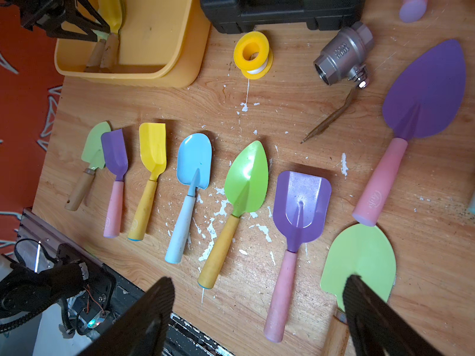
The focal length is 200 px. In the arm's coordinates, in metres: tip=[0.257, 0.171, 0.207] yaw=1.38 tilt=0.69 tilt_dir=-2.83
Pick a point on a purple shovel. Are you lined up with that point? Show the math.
Purple shovel: pixel (304, 190)
Where the gripper would land, going straight down: (312, 233)
Offset right in the picture ≈ -0.008 m
Offset up in the picture ≈ 0.052 m
Picture right, in the arm's axes = (cos(yaw), sin(yaw)) = (cos(1.38), sin(1.38)) = (0.190, 0.982)
Picture up, in the arm's axes = (-sin(yaw), cos(yaw)) = (-0.982, 0.190)
Move = offset right * picture right + offset up * picture up = -0.008 * (0.190, 0.982) + 0.052 * (-0.982, 0.190) = (-0.053, 0.002) m
New position = tip + move = (0.257, 0.171) + (-0.053, 0.002) = (0.204, 0.173) m
Distance to move = sqrt((-0.053)^2 + 0.002^2) = 0.053 m
Lined up (within 0.02 m)? 0.053 >= 0.02, so no
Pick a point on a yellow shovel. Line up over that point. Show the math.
Yellow shovel: pixel (151, 131)
Where the gripper would land, going straight down: (312, 233)
Offset right in the picture ≈ -0.289 m
Offset up in the picture ≈ 0.160 m
Picture right, in the arm's axes = (cos(yaw), sin(yaw)) = (cos(1.38), sin(1.38)) = (0.190, 0.982)
Picture up, in the arm's axes = (-sin(yaw), cos(yaw)) = (-0.982, 0.190)
Move = offset right * picture right + offset up * picture up = -0.289 * (0.190, 0.982) + 0.160 * (-0.982, 0.190) = (-0.212, -0.253) m
New position = tip + move = (0.257, 0.171) + (-0.212, -0.253) = (0.045, -0.082) m
Distance to move = sqrt((-0.212)^2 + (-0.253)^2) = 0.330 m
Lined up before the move (within 0.02 m)? 0.330 >= 0.02, so no
